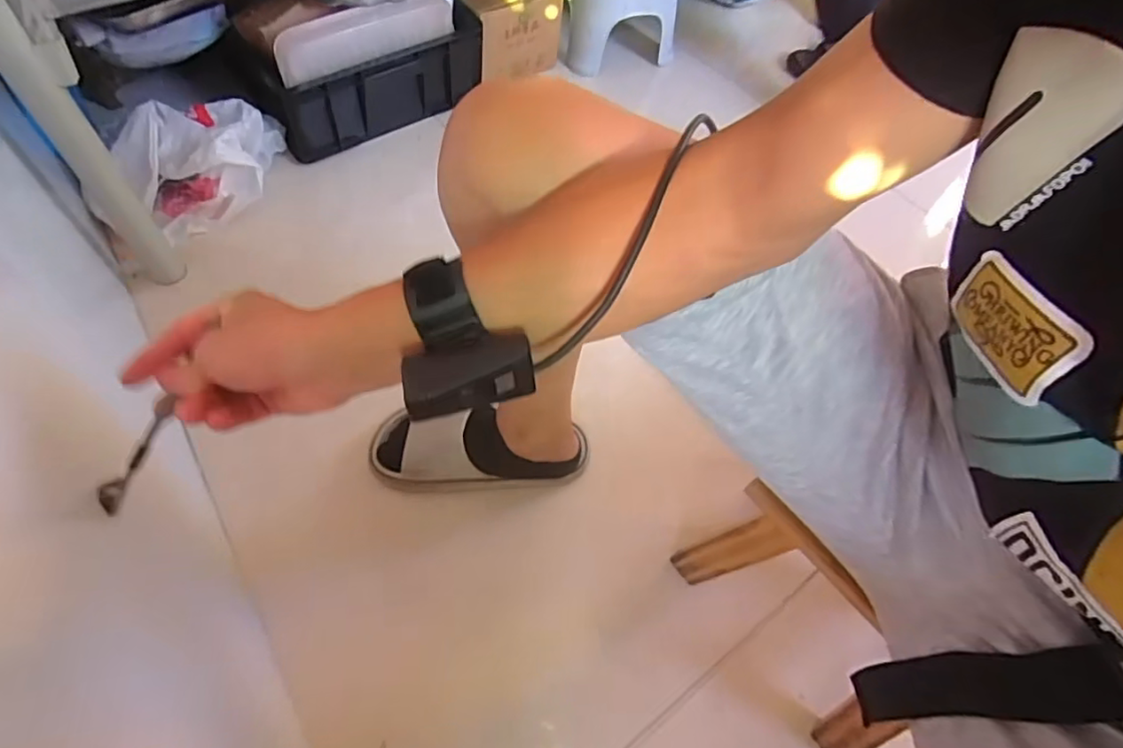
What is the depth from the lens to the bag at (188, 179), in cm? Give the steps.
Edge pixels: (110, 149), (285, 149)
True span across the view ~ 28.4 cm
Apparent span = 285 - 110 = 175 px
Focal length ~ 600 px
Distance from the camera = focal length * true span / apparent span = 600 * 28.4 / 175 = 97.4 cm
